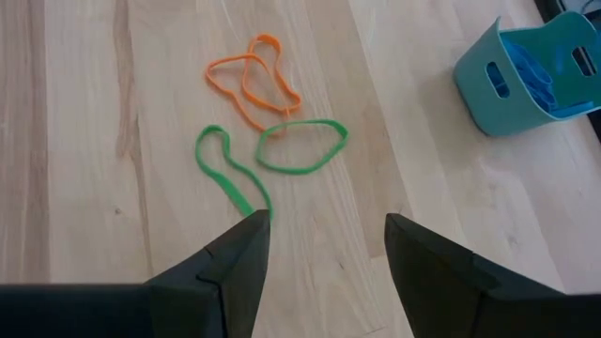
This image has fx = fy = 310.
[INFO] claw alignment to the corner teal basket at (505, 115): right 16.6 centimetres, then up 0.7 centimetres
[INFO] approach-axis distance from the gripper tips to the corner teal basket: 16.8 centimetres
